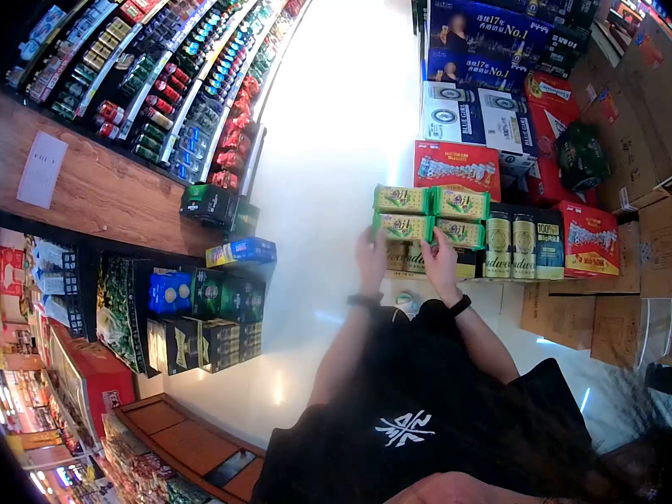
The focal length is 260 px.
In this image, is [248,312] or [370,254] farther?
[248,312]

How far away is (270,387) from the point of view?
4.987 ft

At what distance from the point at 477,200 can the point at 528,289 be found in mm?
996

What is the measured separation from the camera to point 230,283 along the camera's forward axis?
57.24 inches

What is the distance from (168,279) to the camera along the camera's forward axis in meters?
1.079

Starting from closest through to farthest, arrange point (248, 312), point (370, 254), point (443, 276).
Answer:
point (443, 276), point (370, 254), point (248, 312)

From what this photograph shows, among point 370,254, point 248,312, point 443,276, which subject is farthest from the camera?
point 248,312

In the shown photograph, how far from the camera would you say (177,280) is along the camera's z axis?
1137 millimetres

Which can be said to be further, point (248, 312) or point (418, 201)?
point (248, 312)

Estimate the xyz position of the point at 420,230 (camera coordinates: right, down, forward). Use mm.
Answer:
(187, -48, 553)

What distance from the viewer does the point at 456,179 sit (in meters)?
0.678

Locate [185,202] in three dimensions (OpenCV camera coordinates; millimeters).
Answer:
(-918, -297, 1358)

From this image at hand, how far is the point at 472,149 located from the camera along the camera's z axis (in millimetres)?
685

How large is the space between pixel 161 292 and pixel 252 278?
1.884ft

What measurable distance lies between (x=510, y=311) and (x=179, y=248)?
80.46 inches

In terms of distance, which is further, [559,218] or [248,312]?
[248,312]

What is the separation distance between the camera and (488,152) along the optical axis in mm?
669

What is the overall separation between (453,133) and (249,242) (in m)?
1.218

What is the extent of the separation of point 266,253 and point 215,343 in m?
0.637

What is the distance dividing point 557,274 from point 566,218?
170 mm

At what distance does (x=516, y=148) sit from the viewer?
64.4cm

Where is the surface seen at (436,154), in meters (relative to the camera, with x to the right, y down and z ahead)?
(0.304, -0.299, 0.707)

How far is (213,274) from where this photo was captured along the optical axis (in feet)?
4.536
